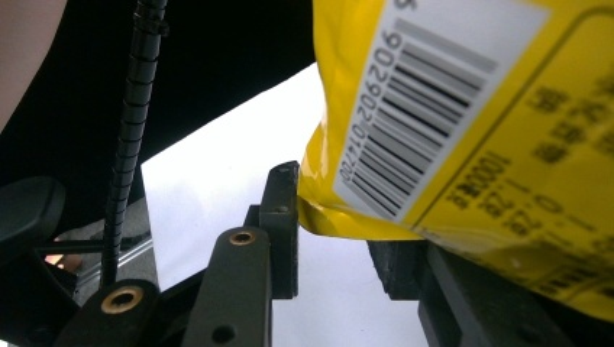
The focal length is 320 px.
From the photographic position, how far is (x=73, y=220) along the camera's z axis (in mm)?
1186

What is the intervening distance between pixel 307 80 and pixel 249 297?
0.368 meters

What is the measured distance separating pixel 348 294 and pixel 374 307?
0.76 inches

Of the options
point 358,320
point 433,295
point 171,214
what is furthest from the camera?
point 171,214

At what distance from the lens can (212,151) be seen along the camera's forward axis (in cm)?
36.5

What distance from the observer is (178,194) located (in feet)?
1.104

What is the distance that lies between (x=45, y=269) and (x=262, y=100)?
279mm

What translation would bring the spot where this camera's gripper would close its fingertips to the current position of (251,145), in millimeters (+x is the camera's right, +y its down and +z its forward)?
(-70, -37, 237)

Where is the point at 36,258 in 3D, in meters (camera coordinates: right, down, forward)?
(-0.232, 0.073, 0.269)

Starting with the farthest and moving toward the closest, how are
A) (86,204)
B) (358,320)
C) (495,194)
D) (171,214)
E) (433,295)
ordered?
(86,204) > (171,214) > (358,320) > (433,295) > (495,194)

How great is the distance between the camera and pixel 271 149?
0.334m

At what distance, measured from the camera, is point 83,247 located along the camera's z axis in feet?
3.755

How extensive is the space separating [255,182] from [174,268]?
105 mm

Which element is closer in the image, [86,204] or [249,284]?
[249,284]

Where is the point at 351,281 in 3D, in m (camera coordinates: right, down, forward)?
(0.031, 0.075, 0.217)

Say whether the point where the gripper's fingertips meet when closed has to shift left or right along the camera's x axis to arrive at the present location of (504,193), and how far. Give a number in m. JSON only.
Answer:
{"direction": "right", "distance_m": 0.020}

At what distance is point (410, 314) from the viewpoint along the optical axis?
19.2 cm

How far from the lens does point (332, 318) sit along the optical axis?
0.205 m

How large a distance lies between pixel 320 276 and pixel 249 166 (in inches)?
5.77

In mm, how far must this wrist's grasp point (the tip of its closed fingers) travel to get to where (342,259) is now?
131

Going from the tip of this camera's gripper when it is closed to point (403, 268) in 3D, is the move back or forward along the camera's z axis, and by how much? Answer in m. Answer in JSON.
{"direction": "back", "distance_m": 0.033}

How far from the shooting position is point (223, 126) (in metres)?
0.390

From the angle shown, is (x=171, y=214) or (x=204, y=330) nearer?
(x=204, y=330)

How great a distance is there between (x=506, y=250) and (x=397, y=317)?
162 millimetres

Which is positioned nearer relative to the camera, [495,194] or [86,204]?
[495,194]

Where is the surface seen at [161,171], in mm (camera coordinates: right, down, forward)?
(-172, -2, 372)

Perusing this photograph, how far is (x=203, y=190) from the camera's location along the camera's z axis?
0.328 metres
